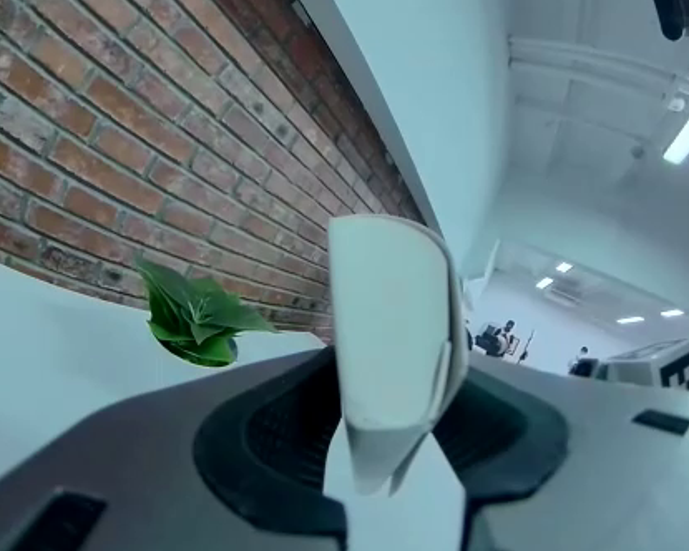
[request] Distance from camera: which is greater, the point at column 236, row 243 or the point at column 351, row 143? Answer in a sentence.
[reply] My answer is the point at column 351, row 143.
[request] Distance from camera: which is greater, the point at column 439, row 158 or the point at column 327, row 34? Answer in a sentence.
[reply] My answer is the point at column 439, row 158.
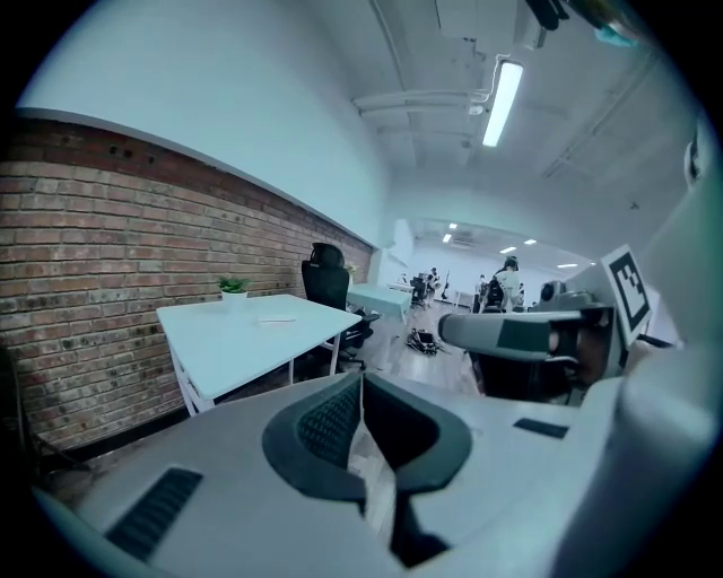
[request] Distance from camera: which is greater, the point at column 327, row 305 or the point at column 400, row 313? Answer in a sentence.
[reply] My answer is the point at column 400, row 313.
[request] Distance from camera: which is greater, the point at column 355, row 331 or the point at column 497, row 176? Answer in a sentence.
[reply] My answer is the point at column 497, row 176.
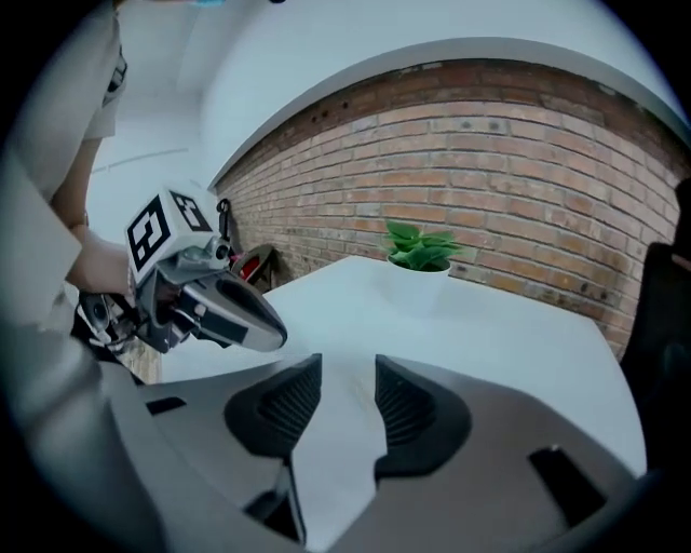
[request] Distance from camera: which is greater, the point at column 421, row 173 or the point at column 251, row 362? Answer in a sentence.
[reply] My answer is the point at column 421, row 173.
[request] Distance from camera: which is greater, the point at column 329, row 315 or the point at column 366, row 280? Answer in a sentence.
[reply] My answer is the point at column 366, row 280.
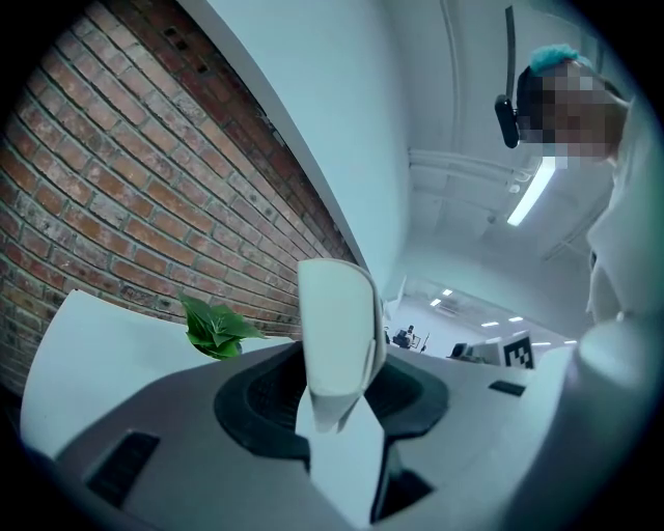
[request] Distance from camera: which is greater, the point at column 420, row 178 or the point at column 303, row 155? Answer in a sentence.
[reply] My answer is the point at column 420, row 178.
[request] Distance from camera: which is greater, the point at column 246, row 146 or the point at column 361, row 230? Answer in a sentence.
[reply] My answer is the point at column 361, row 230.
